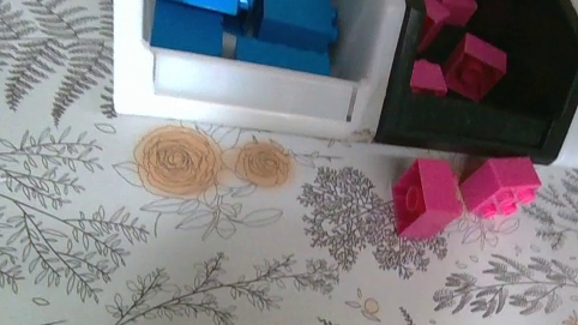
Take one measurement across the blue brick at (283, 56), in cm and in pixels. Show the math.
Real size ≈ 4.7 cm
Opposite edges: (236, 47), (330, 66)
Size in the image = √((330 - 236)² + (66 - 47)²) = 96 px
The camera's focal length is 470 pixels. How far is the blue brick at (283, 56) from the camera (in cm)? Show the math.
Depth = focal length · real size / size in the image = 470 · 4.7 / 96 = 23.0 cm
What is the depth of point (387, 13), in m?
0.210
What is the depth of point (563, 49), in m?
0.269
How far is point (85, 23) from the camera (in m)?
0.240
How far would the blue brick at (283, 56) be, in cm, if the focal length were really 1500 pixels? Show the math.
Depth = focal length · real size / size in the image = 1500 · 4.7 / 96 = 73.4 cm
